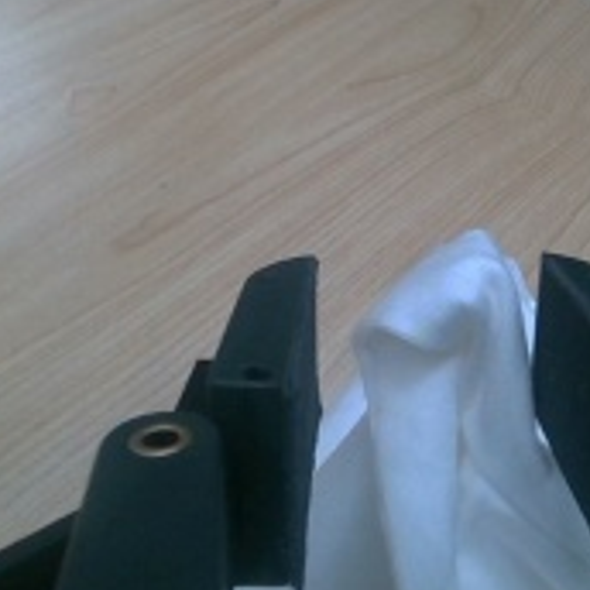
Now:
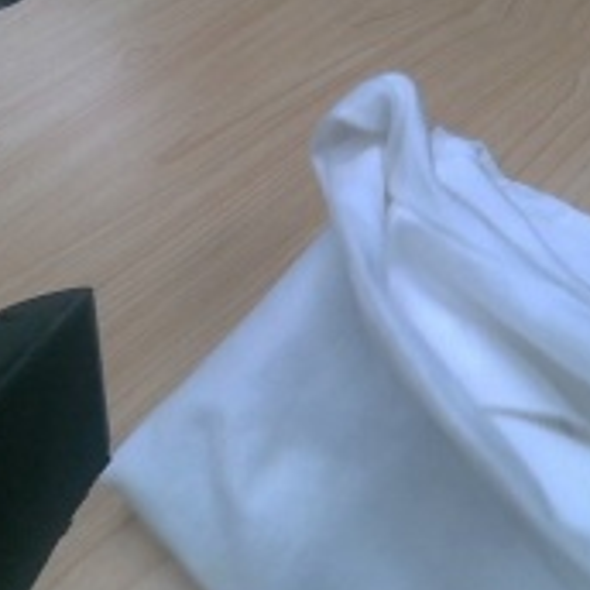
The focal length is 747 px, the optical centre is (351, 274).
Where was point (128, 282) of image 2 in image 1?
[78, 423]
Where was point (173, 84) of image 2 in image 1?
[133, 141]
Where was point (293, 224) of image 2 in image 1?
hidden
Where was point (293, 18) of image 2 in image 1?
[277, 69]
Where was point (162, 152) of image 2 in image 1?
[122, 235]
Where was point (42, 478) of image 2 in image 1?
on the gripper
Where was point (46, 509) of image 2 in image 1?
on the gripper
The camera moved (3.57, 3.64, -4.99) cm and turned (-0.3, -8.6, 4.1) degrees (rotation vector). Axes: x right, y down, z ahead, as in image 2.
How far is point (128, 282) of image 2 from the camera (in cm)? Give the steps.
Same point in image 1: (78, 423)
Lens distortion: small
Without the rotation = (78, 423) rotated by (0.3, 8.6, -4.1) degrees = (210, 427)
Shift in y = 427 − 282 = 145 px
Pixels from centre = 427 − 274 = 153 px
Depth = (focal length × move down − pixels from centre × move ahead) ÷ shift = (747 × 3.64 − 153 × (-4.99)) ÷ 145 = (2719.08 − (-763.47)) ÷ 145 = 3482.55 ÷ 145 = 24.0 cm
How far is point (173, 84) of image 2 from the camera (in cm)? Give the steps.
Same point in image 1: (133, 141)
Lens distortion: small
Without the rotation = (133, 141) rotated by (0.3, 8.6, -4.1) degrees = (241, 153)
Shift in y = 153 − 84 = 69 px
Pixels from centre = 153 − 274 = -121 px
Depth = (focal length × move down − pixels from centre × move ahead) ÷ shift = (747 × 3.64 − (-121) × (-4.99)) ÷ 69 = (2719.08 − 603.79) ÷ 69 = 2115.29 ÷ 69 = 30.7 cm
